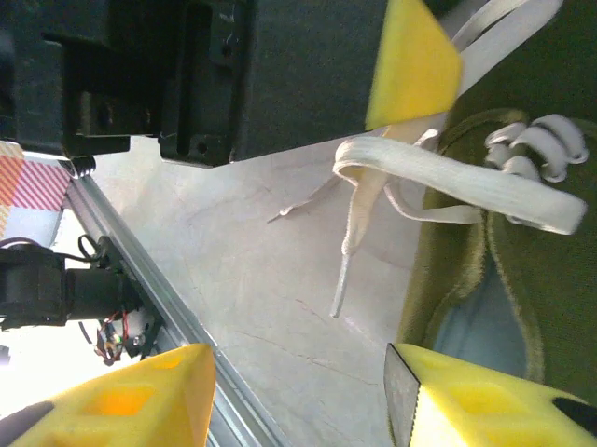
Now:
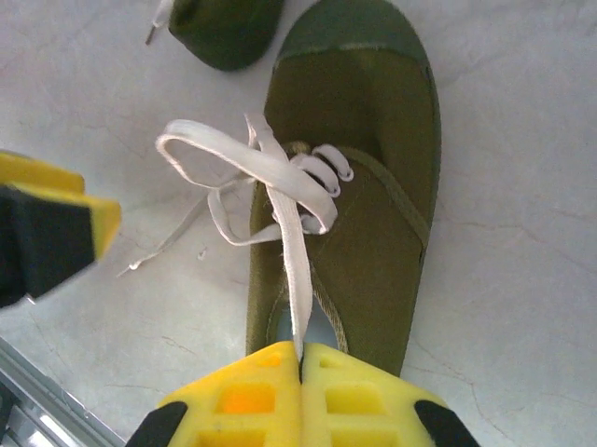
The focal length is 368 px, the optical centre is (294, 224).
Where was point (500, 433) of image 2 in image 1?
out of view
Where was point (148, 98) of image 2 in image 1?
hidden
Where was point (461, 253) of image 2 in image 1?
out of view
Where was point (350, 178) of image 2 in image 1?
[580, 160]
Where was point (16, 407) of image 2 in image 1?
[163, 328]
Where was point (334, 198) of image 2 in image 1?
[552, 184]
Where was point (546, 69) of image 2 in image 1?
out of view
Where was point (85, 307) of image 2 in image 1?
[227, 255]
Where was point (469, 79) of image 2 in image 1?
out of view
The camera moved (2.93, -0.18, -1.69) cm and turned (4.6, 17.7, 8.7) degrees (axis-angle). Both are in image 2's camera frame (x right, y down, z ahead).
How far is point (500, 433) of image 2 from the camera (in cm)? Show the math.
Match in image 1: out of view, so can't triangulate
Depth by eye ≈ 18.4 cm
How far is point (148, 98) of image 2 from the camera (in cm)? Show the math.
Match in image 1: hidden, so can't triangulate
Depth by eye ≈ 31.2 cm
